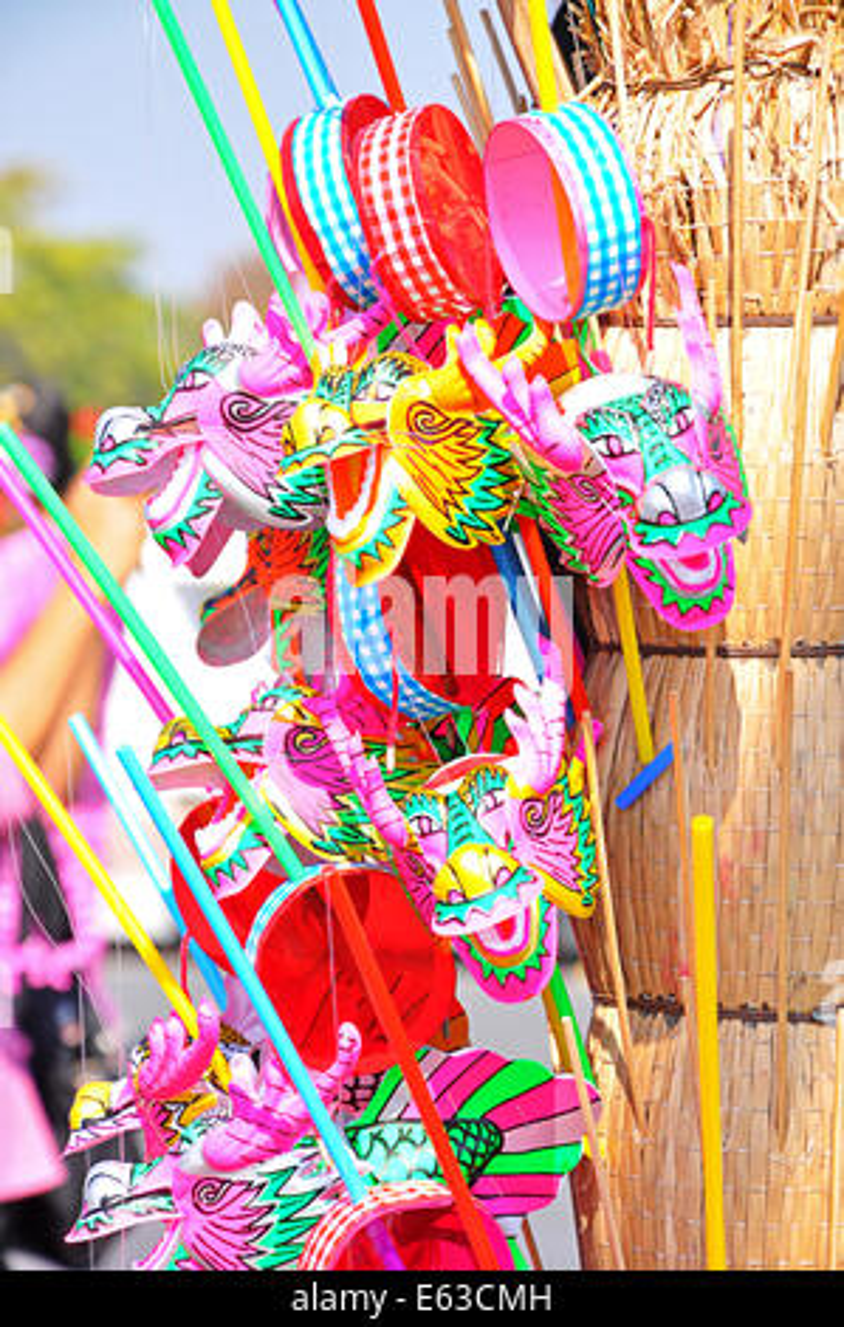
A grasp on the yellow stick near (709,1037) requires a jaw opening of about 1cm.
A grasp on the toy drum near (565,213) requires a jaw opening of about 11cm.
From one end to the other, the red checkered drum near (427,215) is roughly 12cm.
Seen from the camera, the red checkered drum near (427,215) lies at a depth of 144cm.
